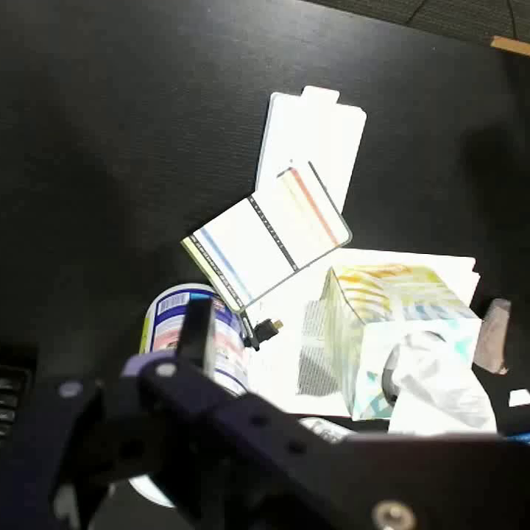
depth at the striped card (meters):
0.555
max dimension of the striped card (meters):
0.149
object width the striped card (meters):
0.096
